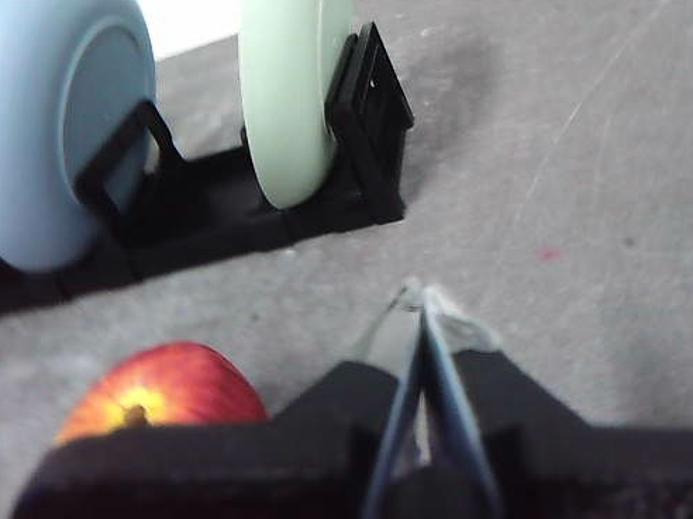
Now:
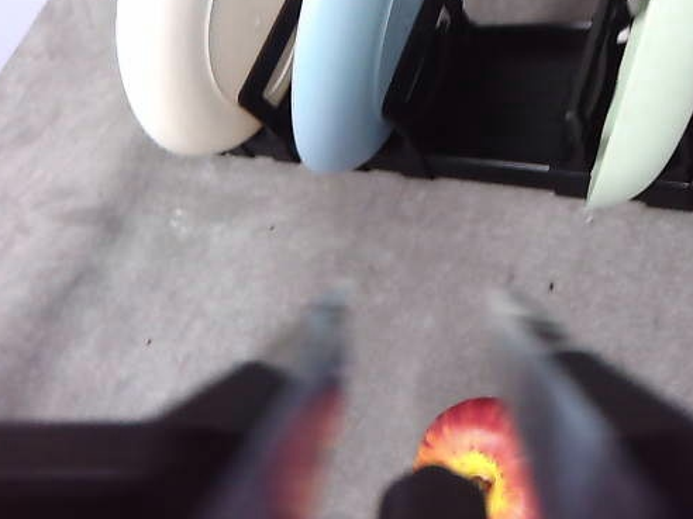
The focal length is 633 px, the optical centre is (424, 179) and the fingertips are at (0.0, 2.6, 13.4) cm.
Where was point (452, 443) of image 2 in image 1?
[111, 391]
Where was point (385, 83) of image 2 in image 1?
[75, 163]
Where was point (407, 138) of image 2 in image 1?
[109, 234]
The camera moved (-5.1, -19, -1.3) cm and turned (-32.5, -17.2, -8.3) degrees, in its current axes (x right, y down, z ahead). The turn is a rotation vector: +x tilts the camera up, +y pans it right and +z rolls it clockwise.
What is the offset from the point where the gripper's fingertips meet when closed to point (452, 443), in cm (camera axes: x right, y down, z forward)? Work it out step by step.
Same point in image 1: (111, 391)
Lens distortion: small
Corrected for the turn = (111, 391) rotated by (32.5, 17.2, 8.3) degrees = (328, -13)
Disparity in y = -13 − 443 = -456 px
Pixels from centre = -13 − 179 = -192 px
Depth = (focal length × move down − pixels from centre × move ahead) ÷ disparity = (633 × (-19) − (-192) × (-1.3)) ÷ (-456) = (-12027 − 249.6) ÷ (-456) = -12276.6 ÷ (-456) = 26.9 cm
Right of the camera = (x − centre x) × depth ÷ focal length = (452 − 424) × 26.9 ÷ 633 = 1.2 cm
Down from the camera = (y − centre y) × depth ÷ focal length = (443 − 179) × 26.9 ÷ 633 = 11.2 cm
Offset = (right, down, depth) − fingertips = (1.2, 11.2, 26.9) − (0.0, 2.6, 13.4) = (1.2, 8.6, 13.5) cm
Between the fingers? no
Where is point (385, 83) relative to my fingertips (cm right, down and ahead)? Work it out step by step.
Same point in image 1: (75, 163)
Lens distortion: small
Corrected for the turn = (75, 163) rotated by (32.5, 17.2, 8.3) degrees = (285, -266)
Disparity in y = -266 − 83 = -349 px
Pixels from centre = -266 − 179 = -445 px
Depth = (focal length × move down − pixels from centre × move ahead) ÷ disparity = (633 × (-19) − (-445) × (-1.3)) ÷ (-349) = (-12027 − 578.5) ÷ (-349) = -12605.5 ÷ (-349) = 36.1 cm
Right of the camera = (x − centre x) × depth ÷ focal length = (385 − 424) × 36.1 ÷ 633 = -2.2 cm
Down from the camera = (y − centre y) × depth ÷ focal length = (83 − 179) × 36.1 ÷ 633 = -5.5 cm
Offset = (right, down, depth) − fingertips = (-2.2, -5.5, 36.1) − (0.0, 2.6, 13.4) = (-2.2, -8.1, 22.7) cm
Between the fingers? no
